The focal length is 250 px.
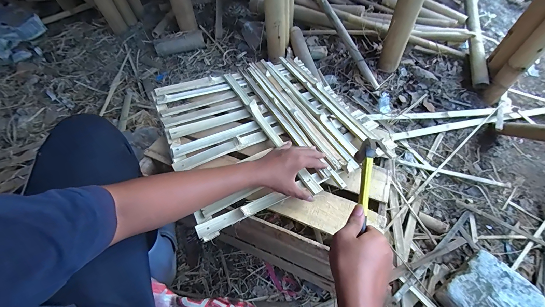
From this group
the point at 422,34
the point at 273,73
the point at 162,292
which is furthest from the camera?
the point at 422,34

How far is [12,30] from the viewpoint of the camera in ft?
4.351

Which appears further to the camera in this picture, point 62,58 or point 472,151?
point 62,58

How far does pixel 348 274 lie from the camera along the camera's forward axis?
0.949 ft

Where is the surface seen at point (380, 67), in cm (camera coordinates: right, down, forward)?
(54.7, -43.4, 125.5)

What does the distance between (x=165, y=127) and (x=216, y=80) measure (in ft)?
0.771

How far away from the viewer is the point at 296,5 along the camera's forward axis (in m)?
1.314

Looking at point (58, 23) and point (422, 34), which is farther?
point (58, 23)

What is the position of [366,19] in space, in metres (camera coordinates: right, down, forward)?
(0.481, -0.688, 1.274)

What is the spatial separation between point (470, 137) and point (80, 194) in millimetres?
1288

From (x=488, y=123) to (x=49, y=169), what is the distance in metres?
1.470

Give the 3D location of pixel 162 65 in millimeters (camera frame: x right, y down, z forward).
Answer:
(-574, -457, 1290)

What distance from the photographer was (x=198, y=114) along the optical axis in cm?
68.4

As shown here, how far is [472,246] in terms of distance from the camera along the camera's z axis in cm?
81.1

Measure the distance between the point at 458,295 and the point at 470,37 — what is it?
4.003ft

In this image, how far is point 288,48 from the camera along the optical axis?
1.259m

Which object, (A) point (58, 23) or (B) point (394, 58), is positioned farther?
(A) point (58, 23)

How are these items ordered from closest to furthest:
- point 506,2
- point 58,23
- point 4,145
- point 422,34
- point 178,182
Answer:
point 178,182, point 4,145, point 422,34, point 58,23, point 506,2

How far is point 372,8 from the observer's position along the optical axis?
1285 mm

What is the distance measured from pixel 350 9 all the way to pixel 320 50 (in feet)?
1.003

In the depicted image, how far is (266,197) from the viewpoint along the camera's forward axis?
52.6 centimetres

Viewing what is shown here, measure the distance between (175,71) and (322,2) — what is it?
0.806 meters

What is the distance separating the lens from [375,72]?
1.268 metres
